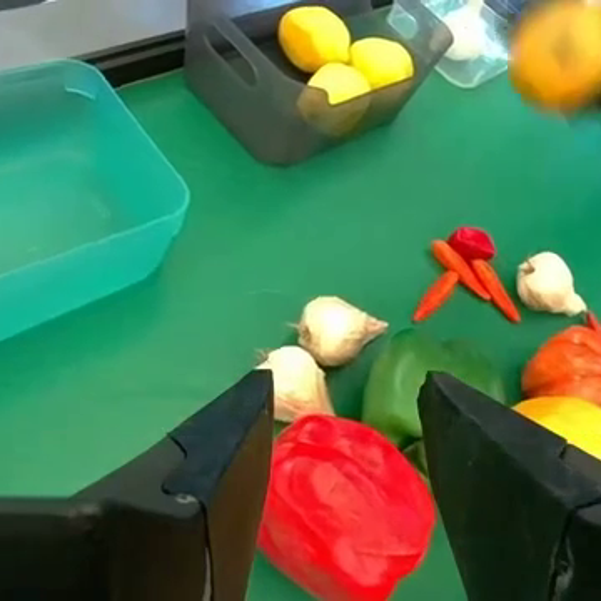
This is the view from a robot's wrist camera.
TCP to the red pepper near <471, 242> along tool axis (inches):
12.2
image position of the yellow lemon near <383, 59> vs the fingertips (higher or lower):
higher
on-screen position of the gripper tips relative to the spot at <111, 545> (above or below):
above
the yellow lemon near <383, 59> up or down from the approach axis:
up
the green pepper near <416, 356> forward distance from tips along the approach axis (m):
0.167
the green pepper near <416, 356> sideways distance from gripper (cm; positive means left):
-5.9
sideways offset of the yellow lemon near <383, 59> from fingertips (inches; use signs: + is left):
-2.7
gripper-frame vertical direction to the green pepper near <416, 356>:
down
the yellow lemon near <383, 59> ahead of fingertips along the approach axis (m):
0.396
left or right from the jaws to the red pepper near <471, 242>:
right
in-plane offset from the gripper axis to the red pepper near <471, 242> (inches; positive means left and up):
-5.2, -1.6
